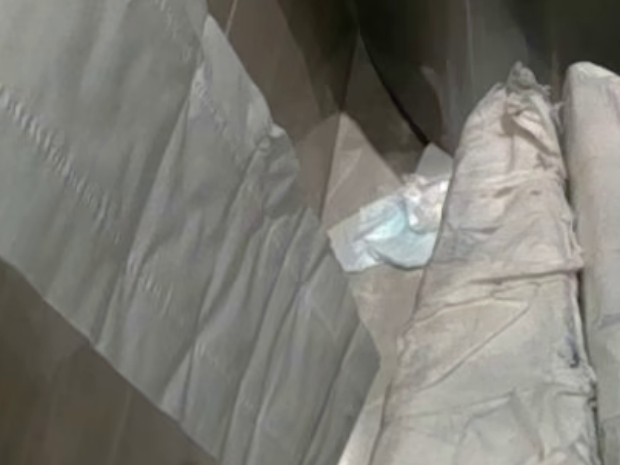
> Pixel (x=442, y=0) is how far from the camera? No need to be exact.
65 cm
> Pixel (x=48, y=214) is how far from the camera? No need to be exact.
22 cm
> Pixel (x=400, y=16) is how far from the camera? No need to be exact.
72 cm
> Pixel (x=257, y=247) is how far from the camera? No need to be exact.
35 cm
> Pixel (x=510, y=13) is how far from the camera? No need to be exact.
65 cm
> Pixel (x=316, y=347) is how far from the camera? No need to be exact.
44 cm
